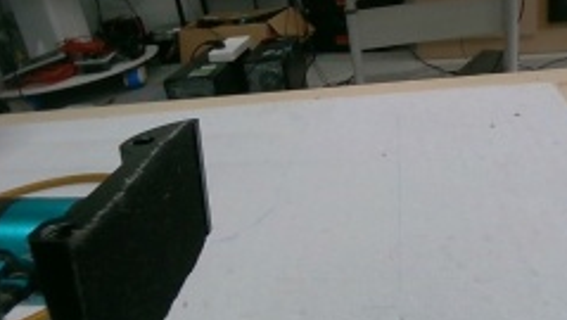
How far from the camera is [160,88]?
287.9 cm

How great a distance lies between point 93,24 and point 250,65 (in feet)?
6.362

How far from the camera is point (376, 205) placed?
0.280 metres

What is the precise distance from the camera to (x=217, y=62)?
1.773m

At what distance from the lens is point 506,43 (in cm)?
176.3

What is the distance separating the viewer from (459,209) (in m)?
0.260

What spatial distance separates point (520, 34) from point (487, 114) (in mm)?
2460

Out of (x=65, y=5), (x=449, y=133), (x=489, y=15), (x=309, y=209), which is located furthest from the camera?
(x=65, y=5)

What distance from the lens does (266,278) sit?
0.244 meters

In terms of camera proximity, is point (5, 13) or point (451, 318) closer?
point (451, 318)

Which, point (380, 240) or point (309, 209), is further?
point (309, 209)

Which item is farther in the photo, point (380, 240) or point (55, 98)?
point (55, 98)

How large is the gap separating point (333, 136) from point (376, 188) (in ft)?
0.278

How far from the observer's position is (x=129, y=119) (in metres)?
0.481

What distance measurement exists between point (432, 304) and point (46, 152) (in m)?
0.349

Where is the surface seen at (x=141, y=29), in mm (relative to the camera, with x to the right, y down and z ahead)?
(-858, -808, 3294)

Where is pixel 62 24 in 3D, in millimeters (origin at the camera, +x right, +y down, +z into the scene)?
(-1194, -750, 3002)

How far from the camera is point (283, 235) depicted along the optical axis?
27.3 centimetres

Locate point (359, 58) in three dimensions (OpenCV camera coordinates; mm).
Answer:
(282, -376, 1867)

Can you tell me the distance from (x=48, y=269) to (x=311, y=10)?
2.895m

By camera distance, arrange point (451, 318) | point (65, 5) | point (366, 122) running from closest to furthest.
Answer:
point (451, 318) → point (366, 122) → point (65, 5)

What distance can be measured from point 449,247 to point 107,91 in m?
2.934

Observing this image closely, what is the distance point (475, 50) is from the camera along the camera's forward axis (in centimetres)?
262.3
